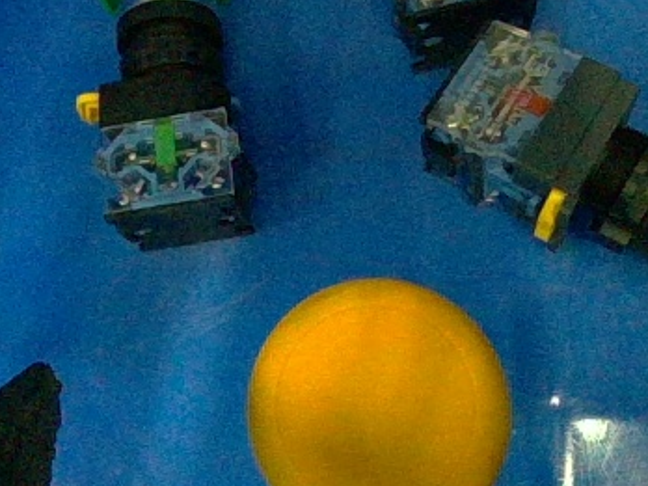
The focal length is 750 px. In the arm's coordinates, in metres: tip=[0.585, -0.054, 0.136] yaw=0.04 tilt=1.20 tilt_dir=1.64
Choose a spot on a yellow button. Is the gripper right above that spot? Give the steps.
Yellow button: pixel (378, 410)
Where the gripper would land: (355, 383)
Gap right in the picture ≈ 0.004 m
Gap up in the picture ≈ -0.004 m
Picture right, in the arm's axes = (cos(yaw), sin(yaw)) = (cos(0.04), sin(0.04)) = (0.999, 0.040)
Picture up, in the arm's axes = (-sin(yaw), cos(yaw)) = (-0.040, 0.999)
Move = gap right * picture right + gap up * picture up = 0.004 * (0.999, 0.040) + (-0.004) * (-0.040, 0.999) = (0.004, -0.004) m
Target = tip + move = (0.585, -0.054) + (0.004, -0.004) = (0.589, -0.058) m
Length of the move = sqrt(0.004^2 + (-0.004)^2) = 0.006 m
Lined up (within 0.02 m)? 0.006 < 0.02, so yes
